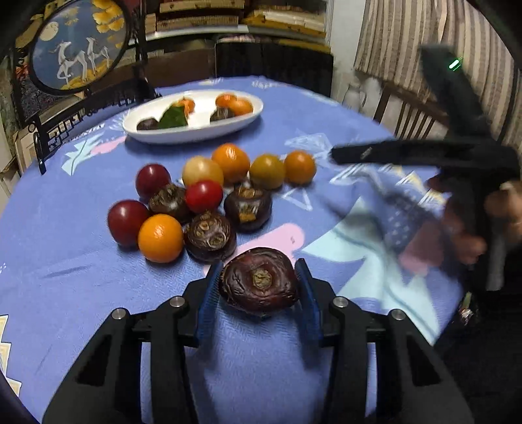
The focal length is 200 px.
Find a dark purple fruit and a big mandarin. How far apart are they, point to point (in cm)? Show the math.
Dark purple fruit: at (258, 283), depth ≈ 10.2 cm
Big mandarin: at (160, 236), depth ≈ 12.6 cm
Offset across the image ≈ 7.0 cm
Depth offset = 12.6 - 10.2 = 2.4 cm
Distance = √(offset across the image² + depth offset²) = √(7.0² + 2.4²) = 7.4 cm
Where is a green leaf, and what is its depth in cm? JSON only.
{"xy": [173, 118], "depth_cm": 24.3}
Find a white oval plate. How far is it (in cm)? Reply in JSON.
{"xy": [200, 128], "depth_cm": 22.9}
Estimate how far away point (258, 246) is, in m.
0.159
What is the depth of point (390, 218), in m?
0.186
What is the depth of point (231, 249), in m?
0.143
